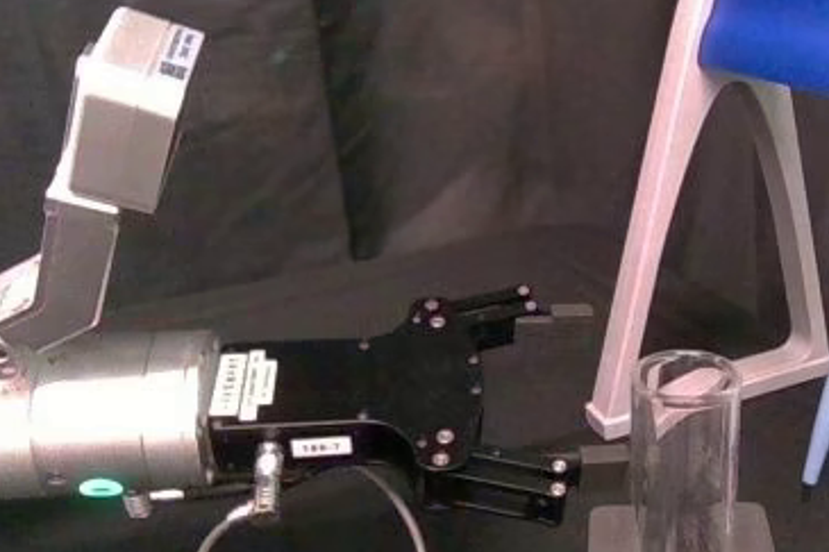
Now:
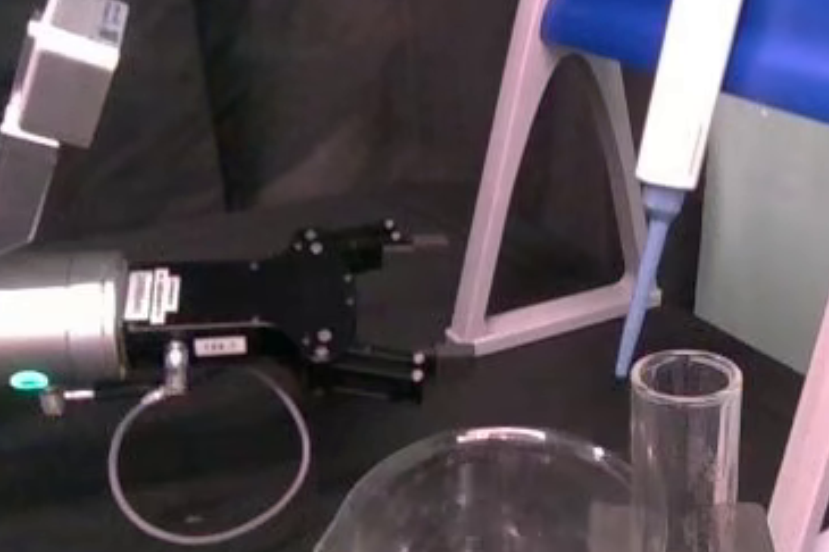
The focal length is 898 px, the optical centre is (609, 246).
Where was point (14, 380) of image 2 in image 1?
[84, 488]
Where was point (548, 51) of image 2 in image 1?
[707, 78]
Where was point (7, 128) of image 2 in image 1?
[56, 192]
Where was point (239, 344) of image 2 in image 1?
[344, 445]
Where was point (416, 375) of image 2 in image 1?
[556, 489]
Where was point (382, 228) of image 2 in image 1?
[515, 295]
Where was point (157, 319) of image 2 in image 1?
[248, 414]
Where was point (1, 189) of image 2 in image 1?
[56, 266]
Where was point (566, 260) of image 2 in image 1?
[720, 316]
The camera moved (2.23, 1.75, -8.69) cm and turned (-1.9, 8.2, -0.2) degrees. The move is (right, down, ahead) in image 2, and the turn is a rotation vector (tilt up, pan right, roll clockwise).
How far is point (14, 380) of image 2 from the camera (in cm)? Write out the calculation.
In image 1: (84, 488)
Lens distortion: small
Corrected for the turn = (84, 488) rotated by (1.9, -8.2, 0.2) degrees = (-101, 477)
Shift in x = -101 - 14 = -115 px
Pixels from centre = -101 - 609 = -710 px
Depth = (focal length * move right - pixels from centre * move ahead) / shift = (898 * 2.23 - (-710) * (-8.69)) / (-115) = (2002.54 - 6169.9) / (-115) = -4167.36 / (-115) = 36.2 cm
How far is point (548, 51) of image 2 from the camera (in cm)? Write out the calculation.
In image 1: (707, 78)
Lens distortion: small
Corrected for the turn = (707, 78) rotated by (1.9, -8.2, 0.2) degrees = (579, 48)
Shift in x = 579 - 548 = 31 px
Pixels from centre = 579 - 609 = -30 px
Depth = (focal length * move right - pixels from centre * move ahead) / shift = (898 * 2.23 - (-30) * (-8.69)) / 31 = (2002.54 - 260.7) / 31 = 1741.84 / 31 = 56.2 cm
